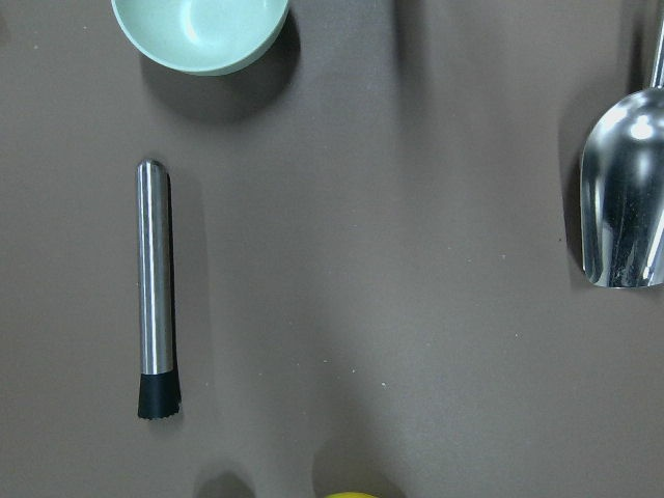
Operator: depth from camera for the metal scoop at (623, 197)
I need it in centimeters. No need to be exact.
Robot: 35 centimeters
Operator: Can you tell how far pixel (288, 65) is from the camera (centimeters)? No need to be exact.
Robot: 40 centimeters
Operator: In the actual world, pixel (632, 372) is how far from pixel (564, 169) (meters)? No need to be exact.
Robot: 0.17 meters
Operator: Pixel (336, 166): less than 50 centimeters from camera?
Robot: yes
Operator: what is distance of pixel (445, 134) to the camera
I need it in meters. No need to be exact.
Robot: 0.39 meters
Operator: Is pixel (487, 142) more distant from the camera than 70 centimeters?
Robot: no
